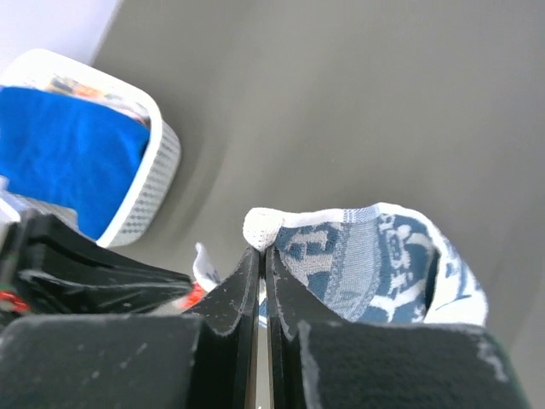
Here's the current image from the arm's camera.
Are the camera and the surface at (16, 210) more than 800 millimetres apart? no
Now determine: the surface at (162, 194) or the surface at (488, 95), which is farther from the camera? surface at (162, 194)
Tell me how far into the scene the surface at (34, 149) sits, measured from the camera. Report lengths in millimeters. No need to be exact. 500
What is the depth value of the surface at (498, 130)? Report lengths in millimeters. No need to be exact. 364
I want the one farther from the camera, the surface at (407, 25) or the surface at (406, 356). surface at (407, 25)
